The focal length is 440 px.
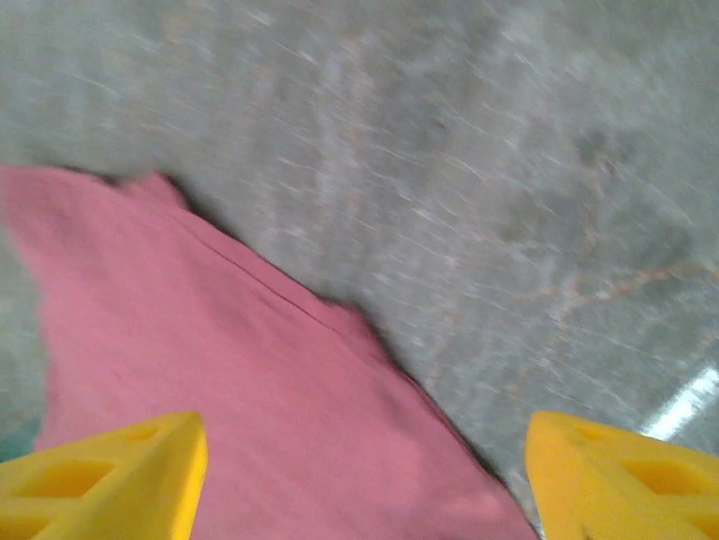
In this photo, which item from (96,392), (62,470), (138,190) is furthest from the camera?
(96,392)

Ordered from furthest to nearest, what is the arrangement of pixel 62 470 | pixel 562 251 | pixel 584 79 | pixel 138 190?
pixel 138 190
pixel 562 251
pixel 584 79
pixel 62 470

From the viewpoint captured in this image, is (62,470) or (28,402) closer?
(62,470)

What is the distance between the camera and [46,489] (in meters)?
0.07

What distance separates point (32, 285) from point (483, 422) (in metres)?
0.49

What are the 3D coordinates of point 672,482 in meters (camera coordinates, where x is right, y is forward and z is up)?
(0.050, 0.071, -0.035)

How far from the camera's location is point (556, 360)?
0.740 ft

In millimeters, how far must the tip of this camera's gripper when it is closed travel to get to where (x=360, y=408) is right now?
209

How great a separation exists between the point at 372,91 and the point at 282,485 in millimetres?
298

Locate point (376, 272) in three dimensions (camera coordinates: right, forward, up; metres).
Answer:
(0.008, 0.265, -0.004)

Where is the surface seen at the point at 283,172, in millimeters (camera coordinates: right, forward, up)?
(-51, 281, 60)

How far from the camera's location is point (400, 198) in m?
0.25

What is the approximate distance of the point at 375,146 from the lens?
24.7cm

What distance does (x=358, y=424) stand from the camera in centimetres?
29.7

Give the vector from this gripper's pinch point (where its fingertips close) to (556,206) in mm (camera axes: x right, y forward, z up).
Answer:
(92, 116, 64)

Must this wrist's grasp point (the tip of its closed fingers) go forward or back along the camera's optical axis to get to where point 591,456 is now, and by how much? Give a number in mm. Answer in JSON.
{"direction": "back", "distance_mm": 23}

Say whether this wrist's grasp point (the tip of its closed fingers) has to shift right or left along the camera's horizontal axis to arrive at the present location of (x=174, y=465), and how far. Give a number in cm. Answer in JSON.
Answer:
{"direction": "left", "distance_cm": 3.5}

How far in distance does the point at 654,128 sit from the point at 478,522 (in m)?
0.24

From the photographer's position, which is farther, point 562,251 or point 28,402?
point 28,402

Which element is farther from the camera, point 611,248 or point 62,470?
point 611,248

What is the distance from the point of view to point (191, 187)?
32.4cm

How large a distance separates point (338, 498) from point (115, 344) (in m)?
0.26

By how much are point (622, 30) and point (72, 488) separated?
0.771 feet

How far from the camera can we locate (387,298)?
0.870ft

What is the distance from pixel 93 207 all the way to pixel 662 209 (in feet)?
1.36

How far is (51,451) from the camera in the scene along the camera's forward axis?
7.3 cm

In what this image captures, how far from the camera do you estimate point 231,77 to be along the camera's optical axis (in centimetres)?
28.4
